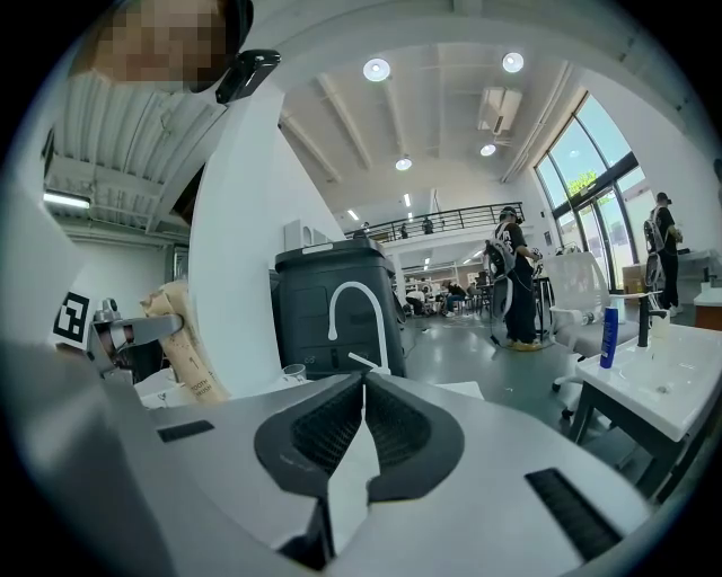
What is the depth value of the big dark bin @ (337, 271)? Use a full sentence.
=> The camera sees the big dark bin @ (337, 271) at a depth of 0.70 meters.
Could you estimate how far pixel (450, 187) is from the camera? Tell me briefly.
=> The photo places pixel (450, 187) at a depth of 4.81 meters.
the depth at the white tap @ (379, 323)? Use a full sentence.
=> From the lens, the white tap @ (379, 323) is about 0.41 meters away.
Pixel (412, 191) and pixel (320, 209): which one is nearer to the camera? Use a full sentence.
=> Of pixel (412, 191) and pixel (320, 209), the shallower in depth is pixel (320, 209).
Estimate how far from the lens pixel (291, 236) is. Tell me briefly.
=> The camera is separated from pixel (291, 236) by 2.01 meters.
